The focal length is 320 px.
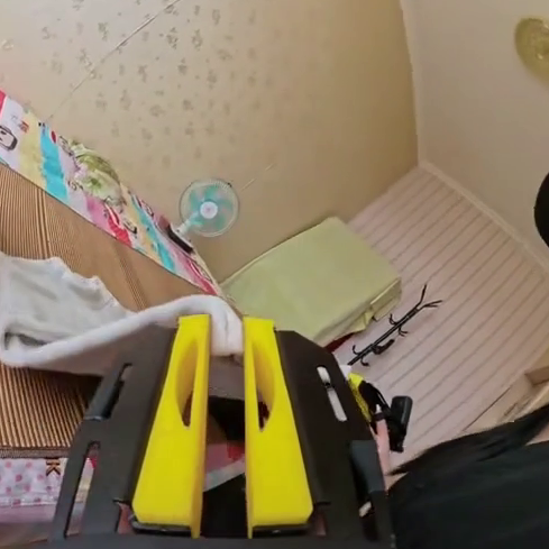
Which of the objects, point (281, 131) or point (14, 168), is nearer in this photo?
point (14, 168)

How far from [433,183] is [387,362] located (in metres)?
2.077

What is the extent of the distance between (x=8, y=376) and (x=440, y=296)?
3225 mm

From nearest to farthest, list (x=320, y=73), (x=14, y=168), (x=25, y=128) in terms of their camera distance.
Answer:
(x=14, y=168) < (x=25, y=128) < (x=320, y=73)

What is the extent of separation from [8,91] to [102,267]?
3.752 ft

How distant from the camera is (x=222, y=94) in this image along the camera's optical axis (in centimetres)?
174.5

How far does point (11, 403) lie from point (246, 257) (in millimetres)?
2624

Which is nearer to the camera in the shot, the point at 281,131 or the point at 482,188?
the point at 281,131

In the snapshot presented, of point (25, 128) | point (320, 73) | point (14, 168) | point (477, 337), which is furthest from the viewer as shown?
point (477, 337)

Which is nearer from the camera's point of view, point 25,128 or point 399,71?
point 25,128

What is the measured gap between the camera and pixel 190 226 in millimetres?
1933

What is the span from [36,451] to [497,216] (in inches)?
152.25

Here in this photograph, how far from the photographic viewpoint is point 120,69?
4.300 ft

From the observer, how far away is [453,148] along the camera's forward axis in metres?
2.854

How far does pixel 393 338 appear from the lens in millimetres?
2717

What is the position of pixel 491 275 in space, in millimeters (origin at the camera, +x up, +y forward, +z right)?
(64, 2783, 2151)

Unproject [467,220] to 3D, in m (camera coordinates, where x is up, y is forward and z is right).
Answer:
(0.628, 3.084, 2.061)

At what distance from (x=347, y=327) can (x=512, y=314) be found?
1.652 meters

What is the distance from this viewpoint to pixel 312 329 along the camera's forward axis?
8.425ft

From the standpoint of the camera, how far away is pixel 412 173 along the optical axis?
3.488 m

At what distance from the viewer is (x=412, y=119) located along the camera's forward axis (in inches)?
114.12

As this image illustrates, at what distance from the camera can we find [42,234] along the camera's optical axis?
2.124 ft

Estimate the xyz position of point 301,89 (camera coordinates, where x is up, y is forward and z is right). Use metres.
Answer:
(1.273, 2.015, 0.212)
